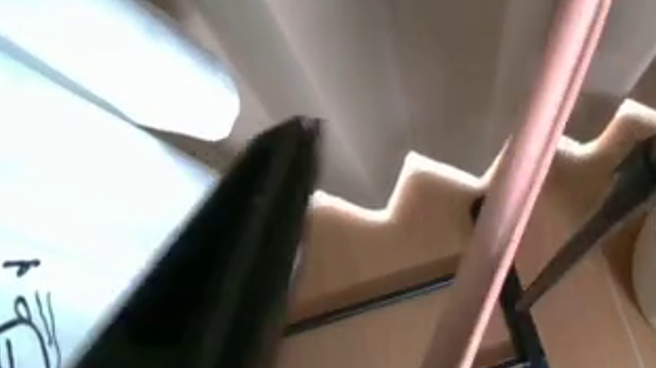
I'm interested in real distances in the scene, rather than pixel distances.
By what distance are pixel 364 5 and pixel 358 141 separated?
0.243 metres

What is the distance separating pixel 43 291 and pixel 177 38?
23.5cm

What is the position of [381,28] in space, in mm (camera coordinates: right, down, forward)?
(57, -161, 706)

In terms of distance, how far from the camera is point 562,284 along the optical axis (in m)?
1.134

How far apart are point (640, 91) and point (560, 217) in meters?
0.259

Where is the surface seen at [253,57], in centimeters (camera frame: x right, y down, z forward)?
(-6.2, -11.2, 62.6)

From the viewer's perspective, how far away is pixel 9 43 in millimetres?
372

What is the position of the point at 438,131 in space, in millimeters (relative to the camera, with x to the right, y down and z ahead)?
(172, -83, 1053)

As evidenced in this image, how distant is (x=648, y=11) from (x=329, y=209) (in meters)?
0.659

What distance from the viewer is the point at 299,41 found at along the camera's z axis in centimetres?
57.6

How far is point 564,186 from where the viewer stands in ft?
3.900

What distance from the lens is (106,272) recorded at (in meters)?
0.586

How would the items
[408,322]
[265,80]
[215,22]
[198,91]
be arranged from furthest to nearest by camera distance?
[408,322] > [265,80] > [215,22] > [198,91]

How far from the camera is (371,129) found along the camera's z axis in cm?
87.0

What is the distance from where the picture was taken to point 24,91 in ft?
1.242

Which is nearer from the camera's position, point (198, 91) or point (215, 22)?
point (198, 91)

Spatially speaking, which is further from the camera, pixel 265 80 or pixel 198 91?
pixel 265 80

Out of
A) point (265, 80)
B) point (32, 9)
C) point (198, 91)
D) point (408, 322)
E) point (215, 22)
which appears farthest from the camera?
point (408, 322)

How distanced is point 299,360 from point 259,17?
75.6cm

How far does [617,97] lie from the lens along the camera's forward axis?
0.998 m

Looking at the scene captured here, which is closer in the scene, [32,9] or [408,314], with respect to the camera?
[32,9]

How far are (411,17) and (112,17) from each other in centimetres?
38.2

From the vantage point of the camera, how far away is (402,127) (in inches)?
40.48
